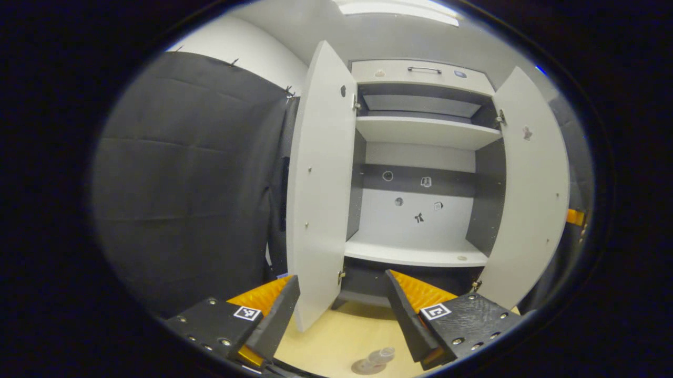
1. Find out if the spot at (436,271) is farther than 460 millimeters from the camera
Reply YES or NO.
YES
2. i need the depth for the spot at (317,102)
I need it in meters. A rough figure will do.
Roughly 0.27 meters.
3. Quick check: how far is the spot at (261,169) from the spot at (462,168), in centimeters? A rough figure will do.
They're about 117 centimeters apart.
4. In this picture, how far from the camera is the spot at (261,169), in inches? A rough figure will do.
I'd estimate 41 inches.
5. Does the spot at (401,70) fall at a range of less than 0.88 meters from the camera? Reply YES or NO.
YES
